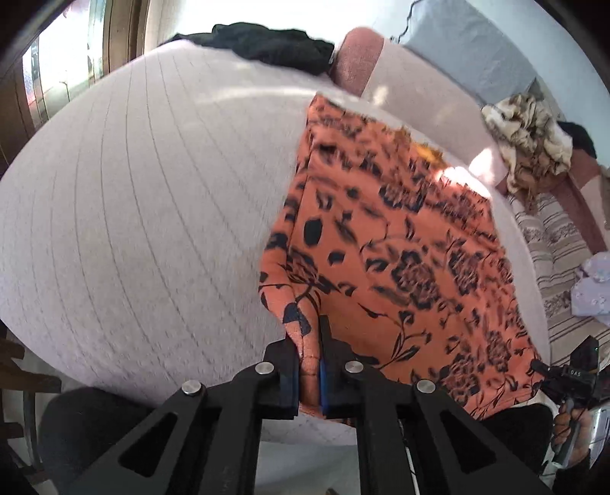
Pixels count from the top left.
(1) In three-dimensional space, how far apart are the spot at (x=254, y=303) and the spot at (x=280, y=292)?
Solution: Roughly 36 millimeters
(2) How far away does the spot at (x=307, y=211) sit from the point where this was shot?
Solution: Roughly 213 millimeters
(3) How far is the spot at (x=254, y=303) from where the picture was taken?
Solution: Roughly 163 millimeters
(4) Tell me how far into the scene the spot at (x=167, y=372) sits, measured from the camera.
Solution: Roughly 123 millimeters
